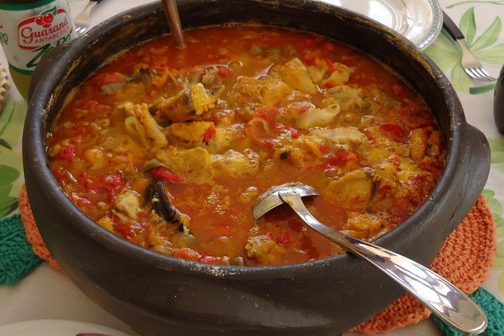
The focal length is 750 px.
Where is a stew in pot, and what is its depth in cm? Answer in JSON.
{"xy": [244, 144], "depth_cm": 59.9}
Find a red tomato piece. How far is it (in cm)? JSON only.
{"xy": [165, 174], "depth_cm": 57.2}
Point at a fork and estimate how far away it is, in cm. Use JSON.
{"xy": [466, 53], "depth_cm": 77.8}
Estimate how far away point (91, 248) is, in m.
0.480
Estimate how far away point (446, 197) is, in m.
0.501
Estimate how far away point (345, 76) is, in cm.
65.4
